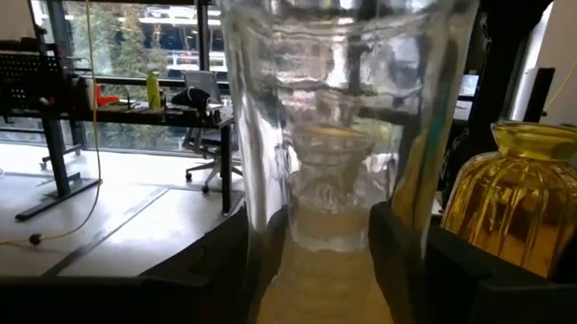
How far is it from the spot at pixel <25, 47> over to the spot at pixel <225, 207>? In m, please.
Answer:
~1.52 metres.
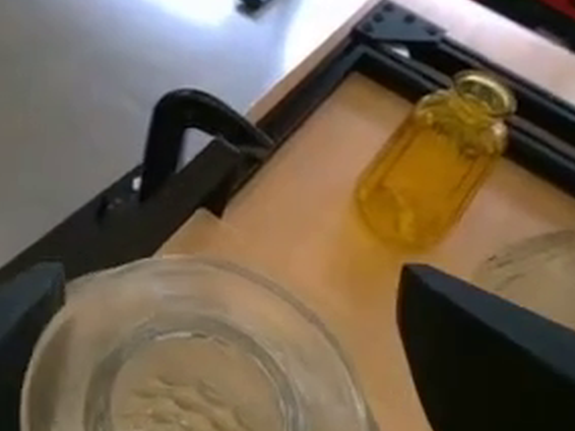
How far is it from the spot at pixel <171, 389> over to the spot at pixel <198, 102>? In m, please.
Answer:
~0.34 metres.
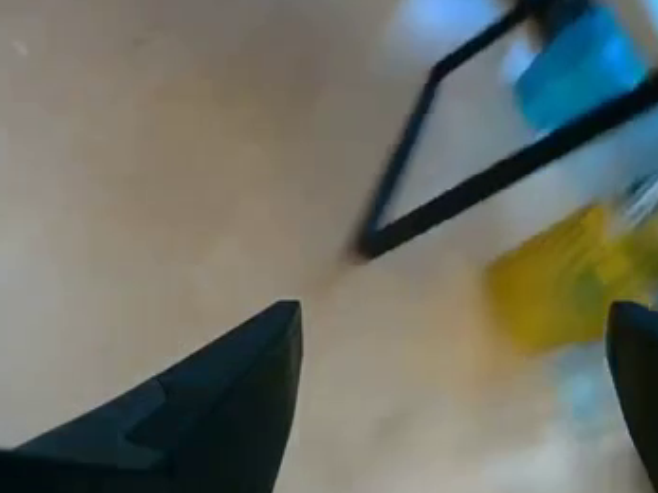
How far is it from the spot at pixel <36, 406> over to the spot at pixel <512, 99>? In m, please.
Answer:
~0.45 metres.
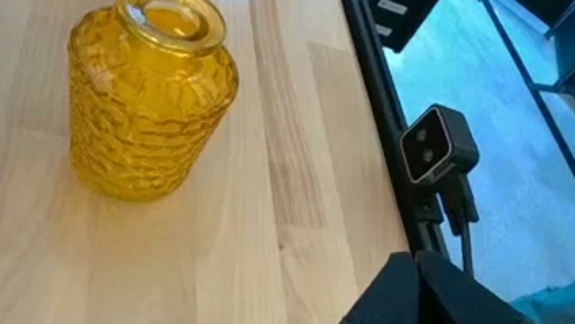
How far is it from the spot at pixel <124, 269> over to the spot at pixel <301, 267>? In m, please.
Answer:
~0.09 metres.
